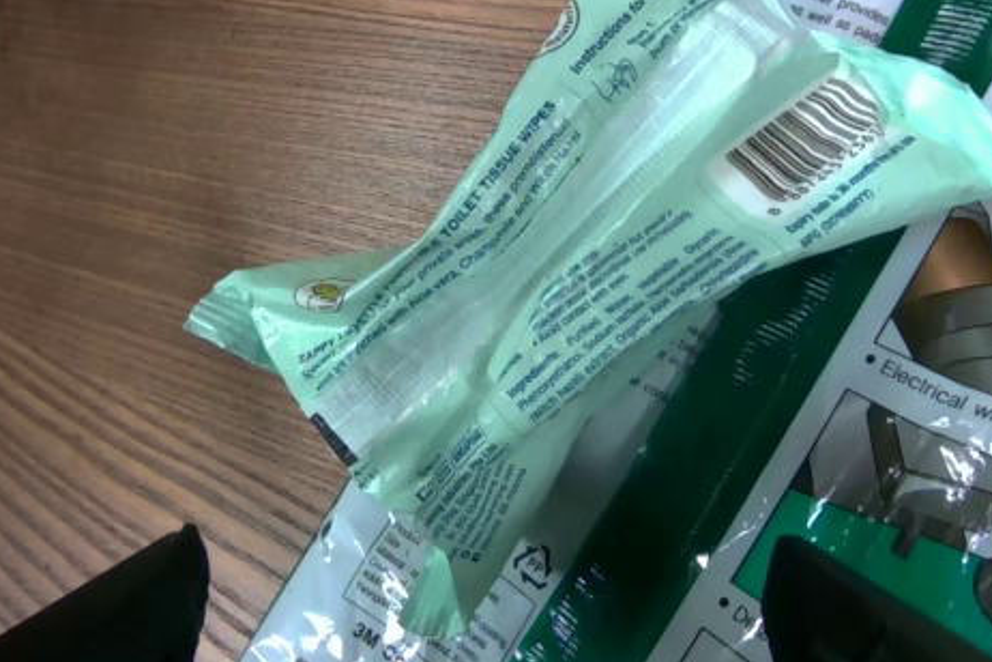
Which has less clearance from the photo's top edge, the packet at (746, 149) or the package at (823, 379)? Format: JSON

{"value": "the packet"}

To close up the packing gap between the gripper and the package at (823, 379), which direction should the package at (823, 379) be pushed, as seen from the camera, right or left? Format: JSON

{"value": "left"}

